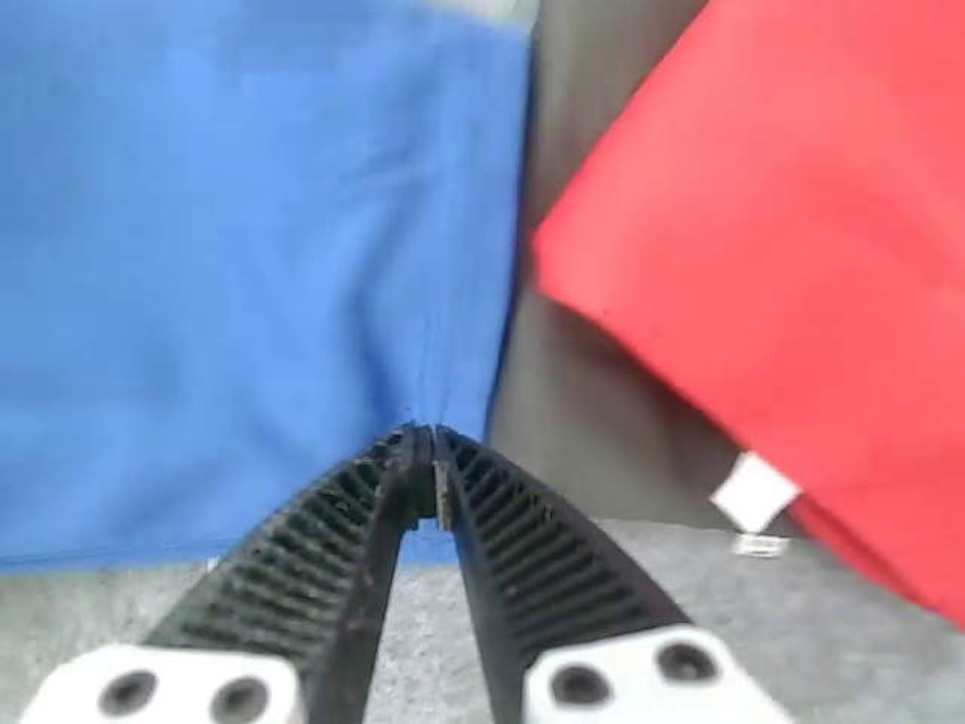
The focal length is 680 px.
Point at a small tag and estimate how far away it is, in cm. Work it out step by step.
Location: (759, 546)
Endpoints: (733, 544), (786, 548)
Span in pixels = sqrt((786 - 733)^2 + (548 - 544)^2) = 53 px
Actual span ≈ 1.7 cm
Distance from the camera = focal length * actual span / span in pixels = 680 * 1.7 / 53 = 21.8 cm
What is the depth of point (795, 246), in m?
0.158
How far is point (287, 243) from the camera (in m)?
0.181
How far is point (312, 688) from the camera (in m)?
0.075
